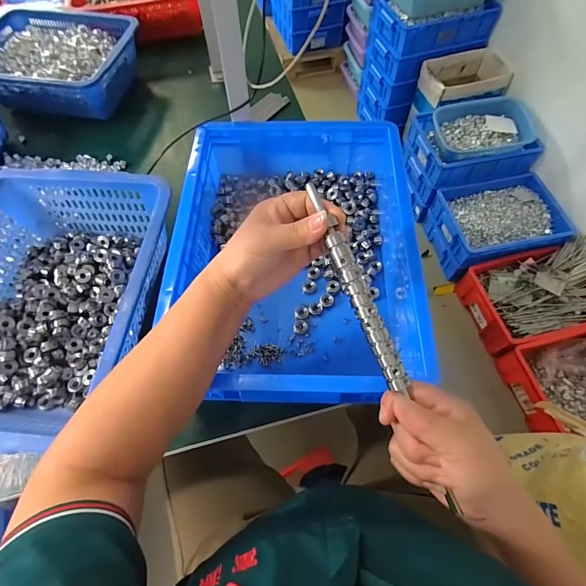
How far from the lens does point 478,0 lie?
4.535 ft

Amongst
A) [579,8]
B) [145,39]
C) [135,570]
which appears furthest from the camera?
[579,8]

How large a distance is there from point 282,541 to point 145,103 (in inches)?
33.11

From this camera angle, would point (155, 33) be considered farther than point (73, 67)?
Yes

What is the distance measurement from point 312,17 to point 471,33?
2.595ft

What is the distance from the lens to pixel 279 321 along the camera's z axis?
480 millimetres

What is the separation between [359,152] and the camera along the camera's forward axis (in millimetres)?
591

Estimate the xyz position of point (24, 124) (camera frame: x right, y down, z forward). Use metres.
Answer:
(-0.575, -0.359, 0.726)

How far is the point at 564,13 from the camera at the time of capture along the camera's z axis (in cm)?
121.4

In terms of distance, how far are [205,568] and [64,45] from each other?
3.006 ft

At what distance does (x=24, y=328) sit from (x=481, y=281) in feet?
4.346

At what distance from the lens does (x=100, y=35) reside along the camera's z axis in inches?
27.48

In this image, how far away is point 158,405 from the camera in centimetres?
28.1

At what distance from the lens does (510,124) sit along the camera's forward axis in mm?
1386

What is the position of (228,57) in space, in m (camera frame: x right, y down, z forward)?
(-0.086, -0.313, 0.458)

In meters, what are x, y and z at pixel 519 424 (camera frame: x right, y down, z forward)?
(0.760, 0.442, 1.136)

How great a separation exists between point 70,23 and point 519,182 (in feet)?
5.244

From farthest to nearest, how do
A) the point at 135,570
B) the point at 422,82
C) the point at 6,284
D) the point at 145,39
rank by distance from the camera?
the point at 422,82, the point at 145,39, the point at 6,284, the point at 135,570

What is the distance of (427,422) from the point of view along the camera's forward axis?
0.264 meters

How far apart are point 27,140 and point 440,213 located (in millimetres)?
1315

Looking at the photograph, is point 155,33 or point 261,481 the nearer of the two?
point 261,481

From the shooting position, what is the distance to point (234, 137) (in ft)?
1.757

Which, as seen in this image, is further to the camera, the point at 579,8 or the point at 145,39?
the point at 579,8
